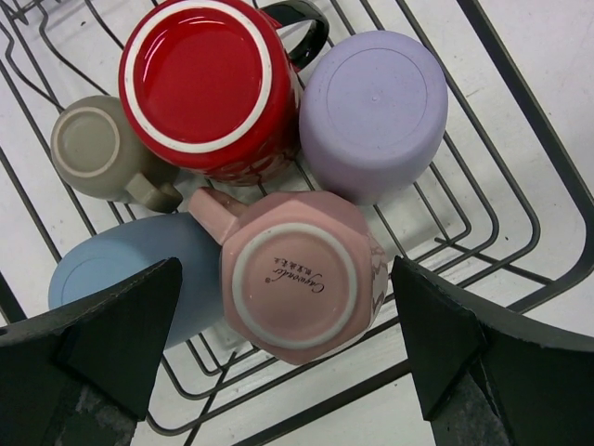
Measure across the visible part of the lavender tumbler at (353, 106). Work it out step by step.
Actual size ≈ 5.8 cm
Edges: (307, 84), (438, 147)
Size in the image = sqrt((438 - 307)^2 + (147 - 84)^2) = 145 px
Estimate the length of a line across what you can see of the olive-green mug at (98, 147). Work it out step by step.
Actual size ≈ 7.5 cm
Edges: (65, 109), (152, 210)
Size in the image = sqrt((152 - 65)^2 + (210 - 109)^2) = 133 px
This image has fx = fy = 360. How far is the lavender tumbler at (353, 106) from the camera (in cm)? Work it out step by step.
Depth = focal length * actual size / size in the image = 360 * 5.8 / 145 = 14.4 cm
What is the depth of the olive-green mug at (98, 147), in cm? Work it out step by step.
Depth = focal length * actual size / size in the image = 360 * 7.5 / 133 = 20.3 cm
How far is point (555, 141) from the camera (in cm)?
14.5
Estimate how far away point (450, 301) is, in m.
0.096
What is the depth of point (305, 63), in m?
0.230
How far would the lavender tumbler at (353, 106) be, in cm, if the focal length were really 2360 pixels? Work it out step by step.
Depth = focal length * actual size / size in the image = 2360 * 5.8 / 145 = 94.4 cm
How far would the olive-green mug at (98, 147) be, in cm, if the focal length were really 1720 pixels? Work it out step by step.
Depth = focal length * actual size / size in the image = 1720 * 7.5 / 133 = 97.0 cm
